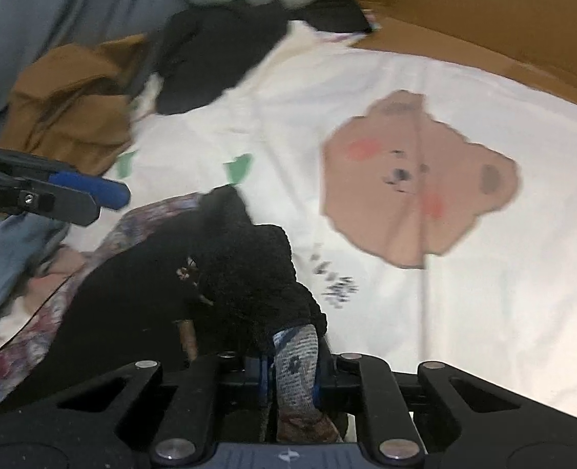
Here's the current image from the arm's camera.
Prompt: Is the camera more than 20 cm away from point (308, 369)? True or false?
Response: false

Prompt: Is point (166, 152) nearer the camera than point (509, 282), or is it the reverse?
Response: point (509, 282)

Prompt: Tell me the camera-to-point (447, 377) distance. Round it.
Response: 8 cm

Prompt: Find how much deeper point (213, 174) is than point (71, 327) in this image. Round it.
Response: 9 cm

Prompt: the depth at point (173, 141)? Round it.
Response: 54 cm

